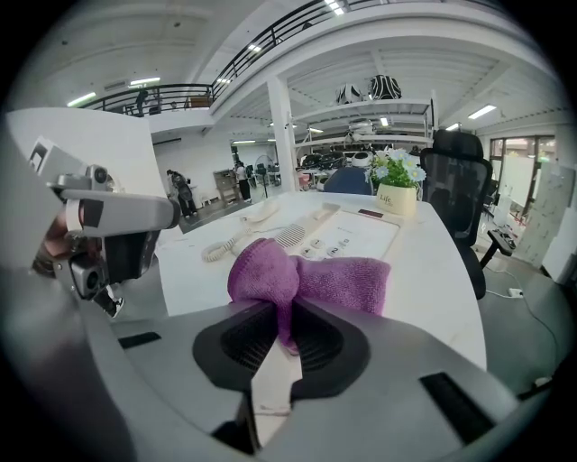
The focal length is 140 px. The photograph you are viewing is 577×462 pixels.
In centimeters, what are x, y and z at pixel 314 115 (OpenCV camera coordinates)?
(40.4, -166.8, 162.0)

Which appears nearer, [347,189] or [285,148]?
[347,189]

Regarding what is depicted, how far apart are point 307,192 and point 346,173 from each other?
2.127ft

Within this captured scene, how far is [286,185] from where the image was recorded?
2418mm

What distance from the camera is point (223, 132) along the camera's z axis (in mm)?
3978

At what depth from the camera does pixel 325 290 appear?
0.10m

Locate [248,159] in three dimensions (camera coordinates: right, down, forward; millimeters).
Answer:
(-1408, -2601, 4619)

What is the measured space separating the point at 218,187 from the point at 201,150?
140.3 cm

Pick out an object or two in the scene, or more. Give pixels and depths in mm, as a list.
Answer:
- cloth (306, 277): 112 mm
- phone (351, 235): 167 mm

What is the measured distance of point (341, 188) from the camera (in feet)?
3.69

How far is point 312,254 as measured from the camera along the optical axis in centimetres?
16.6

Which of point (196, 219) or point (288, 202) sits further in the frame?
point (196, 219)

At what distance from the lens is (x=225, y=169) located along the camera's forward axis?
4478 millimetres

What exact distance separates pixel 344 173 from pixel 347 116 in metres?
1.49

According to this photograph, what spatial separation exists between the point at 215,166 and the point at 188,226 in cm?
250.2

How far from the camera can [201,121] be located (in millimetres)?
2738

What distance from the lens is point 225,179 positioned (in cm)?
454.4
